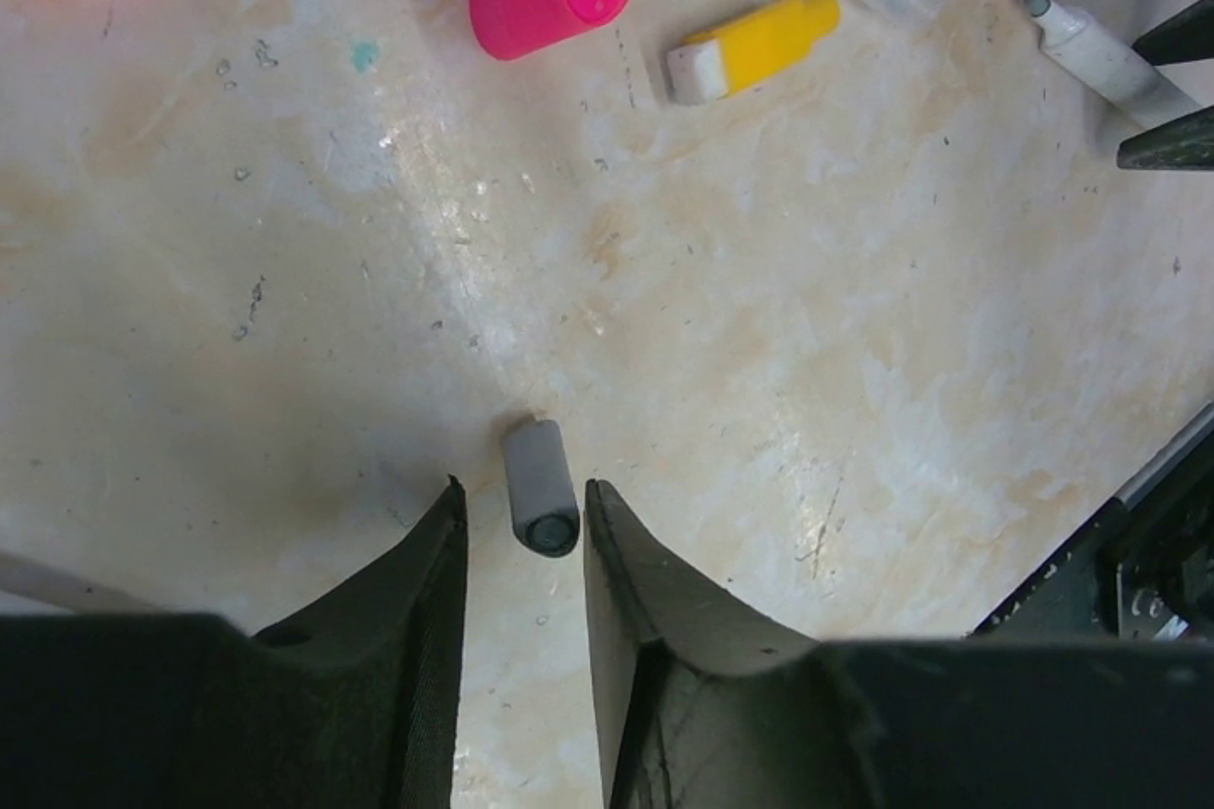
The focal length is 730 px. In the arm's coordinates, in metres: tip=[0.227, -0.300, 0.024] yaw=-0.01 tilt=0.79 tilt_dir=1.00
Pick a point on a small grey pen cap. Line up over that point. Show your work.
Small grey pen cap: at (538, 477)
Spot straight below the gripper: (506, 483)
Gap right in the image ~ -0.001 m
Gap up in the image ~ 0.006 m
Image right, in the arm's axes = (cos(yaw), sin(yaw)) = (cos(-0.01), sin(-0.01)) = (1.000, -0.010)
Image up, in the arm's axes = (-sin(yaw), cos(yaw)) = (0.010, 1.000)
Move = gap right * image right + gap up * image up = -0.001 * (1.000, -0.010) + 0.006 * (0.010, 1.000) = (-0.001, 0.006) m
Goal = tip + move = (0.227, -0.300) + (-0.001, 0.006) = (0.226, -0.294) m
Length of the move = sqrt((-0.001)**2 + 0.006**2) = 0.006 m
Lined up before moving (within 0.02 m)? 0.006 < 0.02, so yes
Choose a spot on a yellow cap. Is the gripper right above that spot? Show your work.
Yellow cap: at (757, 42)
Spot straight below the gripper: (506, 483)
Gap right in the image ~ 0.049 m
Gap up in the image ~ 0.091 m
Image right, in the arm's axes = (cos(yaw), sin(yaw)) = (cos(-0.01), sin(-0.01)) = (1.000, -0.010)
Image up, in the arm's axes = (-sin(yaw), cos(yaw)) = (0.010, 1.000)
Move = gap right * image right + gap up * image up = 0.049 * (1.000, -0.010) + 0.091 * (0.010, 1.000) = (0.050, 0.091) m
Goal = tip + move = (0.227, -0.300) + (0.050, 0.091) = (0.277, -0.209) m
Length of the move = sqrt(0.050**2 + 0.091**2) = 0.104 m
Lined up (within 0.02 m)? 0.104 >= 0.02, so no
